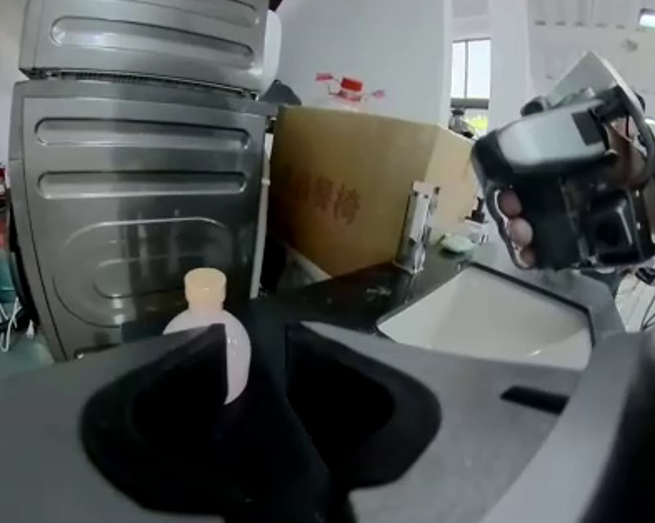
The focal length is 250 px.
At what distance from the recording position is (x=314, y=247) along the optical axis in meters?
0.77

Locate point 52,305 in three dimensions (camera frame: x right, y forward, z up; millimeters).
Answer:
(-526, 321, -126)

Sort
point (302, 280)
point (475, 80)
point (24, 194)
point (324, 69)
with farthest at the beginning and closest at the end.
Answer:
point (475, 80), point (324, 69), point (302, 280), point (24, 194)

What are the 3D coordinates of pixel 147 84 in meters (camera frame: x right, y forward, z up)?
(-0.306, 0.293, 0.308)

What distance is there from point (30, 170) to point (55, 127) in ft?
0.29

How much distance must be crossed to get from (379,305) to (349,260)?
30.5 cm

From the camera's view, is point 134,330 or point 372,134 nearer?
point 134,330

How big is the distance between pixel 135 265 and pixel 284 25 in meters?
2.00

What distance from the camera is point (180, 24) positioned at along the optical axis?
0.27 metres

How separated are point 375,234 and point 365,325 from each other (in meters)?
0.32

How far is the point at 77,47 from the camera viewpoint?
17.2cm

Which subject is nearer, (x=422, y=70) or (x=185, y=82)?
(x=185, y=82)

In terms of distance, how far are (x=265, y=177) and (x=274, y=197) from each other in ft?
0.98

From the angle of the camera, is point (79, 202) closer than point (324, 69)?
Yes

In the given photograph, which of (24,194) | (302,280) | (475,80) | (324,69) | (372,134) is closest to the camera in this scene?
(24,194)

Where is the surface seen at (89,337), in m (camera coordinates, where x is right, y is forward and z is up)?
(-0.500, 0.402, -0.201)

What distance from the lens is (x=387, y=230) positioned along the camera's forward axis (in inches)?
23.45

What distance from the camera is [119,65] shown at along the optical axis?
237 millimetres

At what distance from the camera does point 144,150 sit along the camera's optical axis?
337 mm

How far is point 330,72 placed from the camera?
1239mm

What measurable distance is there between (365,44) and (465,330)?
4.513 feet

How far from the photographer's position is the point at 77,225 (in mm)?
306

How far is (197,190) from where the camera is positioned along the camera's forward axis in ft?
1.47
